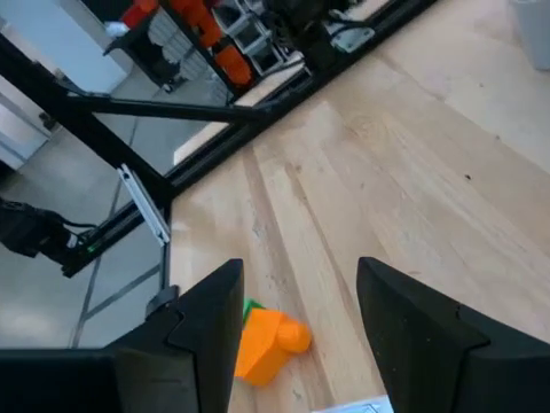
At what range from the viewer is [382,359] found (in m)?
0.088

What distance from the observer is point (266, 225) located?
0.472 meters

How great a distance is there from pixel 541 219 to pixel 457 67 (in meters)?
0.240

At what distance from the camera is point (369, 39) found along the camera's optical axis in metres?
0.576

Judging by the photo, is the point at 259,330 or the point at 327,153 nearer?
the point at 259,330

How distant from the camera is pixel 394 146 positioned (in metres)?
0.424

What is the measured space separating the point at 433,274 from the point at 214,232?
315 millimetres

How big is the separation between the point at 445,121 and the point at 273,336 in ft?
0.946

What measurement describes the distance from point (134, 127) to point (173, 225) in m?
4.136

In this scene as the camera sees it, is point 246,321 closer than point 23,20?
Yes

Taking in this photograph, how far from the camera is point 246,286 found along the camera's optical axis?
0.423 metres

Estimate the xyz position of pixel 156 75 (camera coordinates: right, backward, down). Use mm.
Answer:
(-1371, -4209, -1514)

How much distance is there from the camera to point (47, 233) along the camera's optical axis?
0.679 m

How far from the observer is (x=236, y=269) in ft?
0.312

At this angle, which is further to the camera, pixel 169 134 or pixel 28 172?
pixel 28 172

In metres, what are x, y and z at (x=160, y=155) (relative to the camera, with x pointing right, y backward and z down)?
(-1.028, -3.289, -0.459)

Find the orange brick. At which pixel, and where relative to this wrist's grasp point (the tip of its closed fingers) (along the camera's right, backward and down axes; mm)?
[267, 345], offset (-13, -206, 100)

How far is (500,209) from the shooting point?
1.001ft
